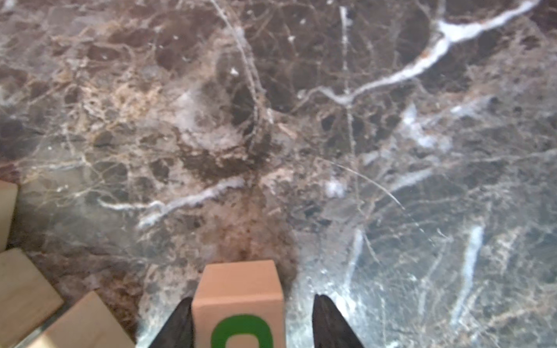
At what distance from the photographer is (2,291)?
0.083m

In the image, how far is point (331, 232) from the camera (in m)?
0.119

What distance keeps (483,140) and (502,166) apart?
0.014 meters

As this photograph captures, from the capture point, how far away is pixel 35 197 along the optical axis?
0.100 metres

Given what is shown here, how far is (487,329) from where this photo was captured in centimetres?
13.2

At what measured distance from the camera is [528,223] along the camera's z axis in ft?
0.432

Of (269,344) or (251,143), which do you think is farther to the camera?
(251,143)

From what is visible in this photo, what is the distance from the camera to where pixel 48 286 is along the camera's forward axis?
0.100 metres

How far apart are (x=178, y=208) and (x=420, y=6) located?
134mm

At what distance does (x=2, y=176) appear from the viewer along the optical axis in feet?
0.319

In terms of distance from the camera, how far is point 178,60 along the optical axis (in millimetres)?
105

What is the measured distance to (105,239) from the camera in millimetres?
105

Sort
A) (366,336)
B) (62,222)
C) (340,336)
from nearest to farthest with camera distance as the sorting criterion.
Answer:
(340,336), (62,222), (366,336)

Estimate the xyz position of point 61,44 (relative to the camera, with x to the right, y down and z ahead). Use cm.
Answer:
(-9.1, -5.1, 9.8)

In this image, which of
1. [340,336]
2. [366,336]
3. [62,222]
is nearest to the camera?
[340,336]

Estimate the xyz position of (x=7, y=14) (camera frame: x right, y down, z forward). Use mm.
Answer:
(-113, -62, 94)

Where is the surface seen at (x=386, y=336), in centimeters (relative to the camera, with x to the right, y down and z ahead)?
(4.7, 6.7, 12.5)

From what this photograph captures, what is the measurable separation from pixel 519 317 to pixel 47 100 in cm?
22.6

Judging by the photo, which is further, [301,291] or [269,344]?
[301,291]

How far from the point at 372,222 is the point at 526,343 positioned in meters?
0.089

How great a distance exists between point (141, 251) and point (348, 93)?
110 millimetres

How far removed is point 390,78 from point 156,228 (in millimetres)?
119

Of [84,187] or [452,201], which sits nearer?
[84,187]
